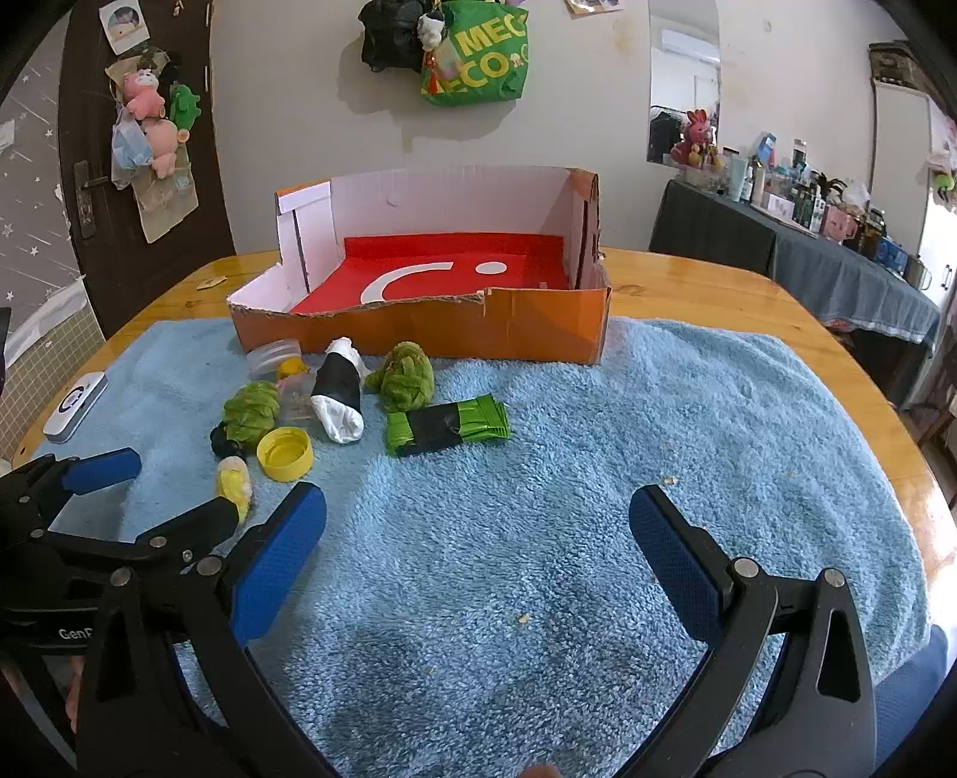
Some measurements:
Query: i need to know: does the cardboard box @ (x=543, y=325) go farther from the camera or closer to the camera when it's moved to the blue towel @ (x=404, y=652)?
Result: closer
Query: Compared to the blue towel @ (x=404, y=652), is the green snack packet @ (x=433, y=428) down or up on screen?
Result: up
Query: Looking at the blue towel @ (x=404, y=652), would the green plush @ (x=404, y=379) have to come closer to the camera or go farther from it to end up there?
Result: closer
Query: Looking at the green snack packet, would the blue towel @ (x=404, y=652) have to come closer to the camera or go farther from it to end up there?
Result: farther
